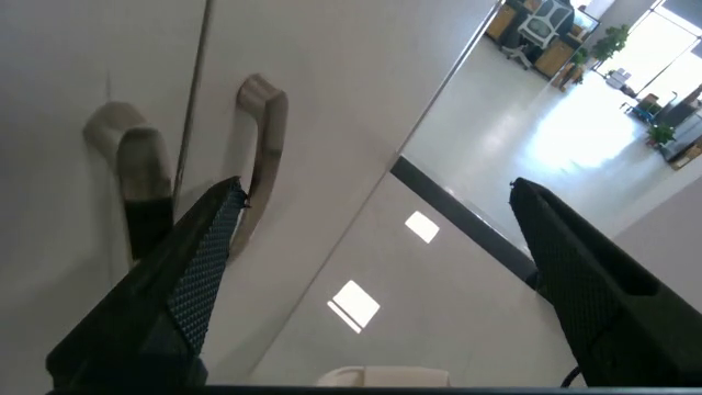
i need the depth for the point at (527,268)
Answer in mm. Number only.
1588
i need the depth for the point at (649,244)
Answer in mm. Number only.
1188
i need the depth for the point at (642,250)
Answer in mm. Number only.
1206
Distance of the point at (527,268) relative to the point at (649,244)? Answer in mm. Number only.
480
